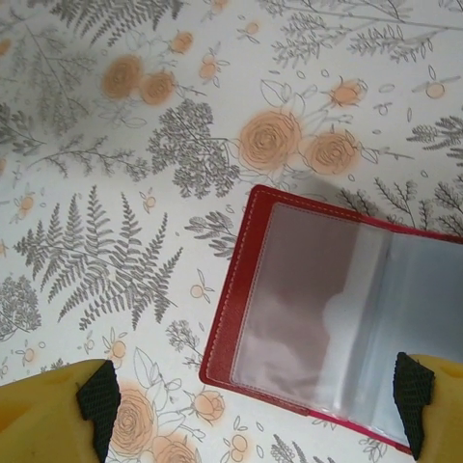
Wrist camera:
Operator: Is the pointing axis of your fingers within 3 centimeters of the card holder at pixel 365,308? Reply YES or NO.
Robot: NO
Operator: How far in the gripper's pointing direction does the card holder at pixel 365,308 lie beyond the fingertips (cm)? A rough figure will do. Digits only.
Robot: 8
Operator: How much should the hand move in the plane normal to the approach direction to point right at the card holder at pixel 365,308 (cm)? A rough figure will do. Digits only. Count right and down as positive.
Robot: (6, 4)
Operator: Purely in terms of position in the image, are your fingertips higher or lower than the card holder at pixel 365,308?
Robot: lower
